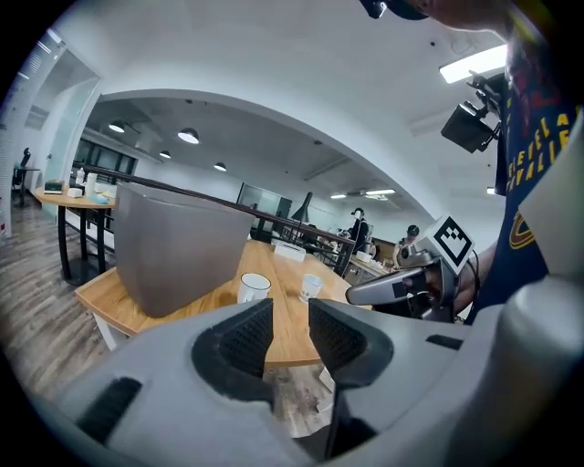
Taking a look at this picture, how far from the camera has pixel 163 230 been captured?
0.536 ft

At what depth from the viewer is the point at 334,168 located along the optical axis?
4.56 meters

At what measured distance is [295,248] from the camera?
3.285 feet

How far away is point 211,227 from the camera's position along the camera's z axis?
0.27 meters

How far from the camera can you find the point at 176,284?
210mm

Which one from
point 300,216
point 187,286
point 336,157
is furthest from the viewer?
point 336,157

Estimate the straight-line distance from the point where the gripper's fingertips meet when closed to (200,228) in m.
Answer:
0.23

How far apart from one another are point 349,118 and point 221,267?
2.28 meters

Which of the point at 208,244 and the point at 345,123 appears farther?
the point at 345,123

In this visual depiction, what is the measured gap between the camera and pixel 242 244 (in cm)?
43.8

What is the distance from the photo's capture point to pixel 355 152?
158.9 centimetres

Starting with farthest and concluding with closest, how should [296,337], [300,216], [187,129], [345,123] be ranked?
[187,129], [345,123], [300,216], [296,337]

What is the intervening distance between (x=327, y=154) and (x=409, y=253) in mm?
4693

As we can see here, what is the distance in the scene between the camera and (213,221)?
0.27m

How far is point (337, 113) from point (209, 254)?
215.8 cm

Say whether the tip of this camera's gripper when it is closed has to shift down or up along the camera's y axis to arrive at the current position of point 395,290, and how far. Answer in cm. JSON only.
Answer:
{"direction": "down", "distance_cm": 2.1}

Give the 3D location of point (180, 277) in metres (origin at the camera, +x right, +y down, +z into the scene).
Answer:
(-0.215, 0.090, 0.217)

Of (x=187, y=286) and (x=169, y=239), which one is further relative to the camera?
(x=187, y=286)

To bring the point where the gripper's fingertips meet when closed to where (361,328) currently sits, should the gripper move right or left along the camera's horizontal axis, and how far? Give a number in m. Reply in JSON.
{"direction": "right", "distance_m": 0.028}

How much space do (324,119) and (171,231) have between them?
6.424 ft

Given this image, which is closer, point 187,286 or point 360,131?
point 187,286

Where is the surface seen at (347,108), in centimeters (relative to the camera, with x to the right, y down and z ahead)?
(79.6, -174.2, 148.3)

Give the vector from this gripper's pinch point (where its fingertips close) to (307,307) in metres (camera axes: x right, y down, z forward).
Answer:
(0.046, 0.204, 0.316)

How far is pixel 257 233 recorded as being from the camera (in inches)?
58.42

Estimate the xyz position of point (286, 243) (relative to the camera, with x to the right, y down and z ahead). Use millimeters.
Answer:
(-31, 96, 1042)

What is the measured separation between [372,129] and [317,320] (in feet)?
8.40

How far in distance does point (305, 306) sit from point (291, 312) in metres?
0.07
